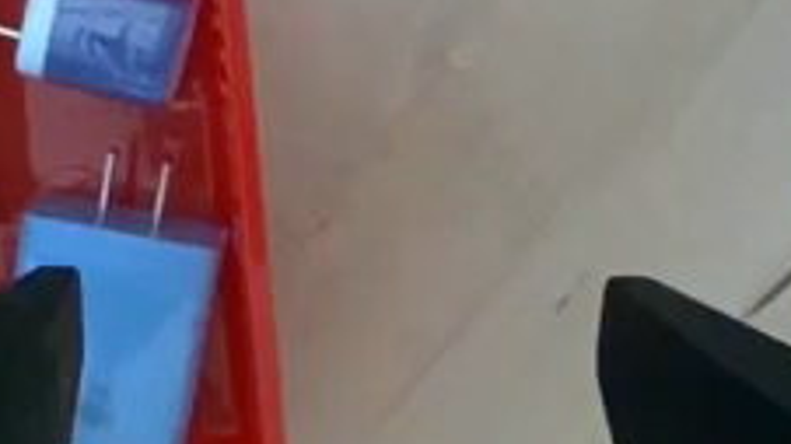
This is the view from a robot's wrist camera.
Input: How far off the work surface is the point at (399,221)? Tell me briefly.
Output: It's 0cm up.
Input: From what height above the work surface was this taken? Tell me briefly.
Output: It's 28cm up.
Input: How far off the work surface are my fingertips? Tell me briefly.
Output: The tips are 17cm up.
